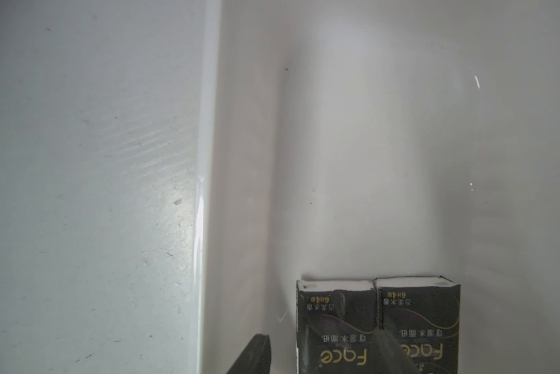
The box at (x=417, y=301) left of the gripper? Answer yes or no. No
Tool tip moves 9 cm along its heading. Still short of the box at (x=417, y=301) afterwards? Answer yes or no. No
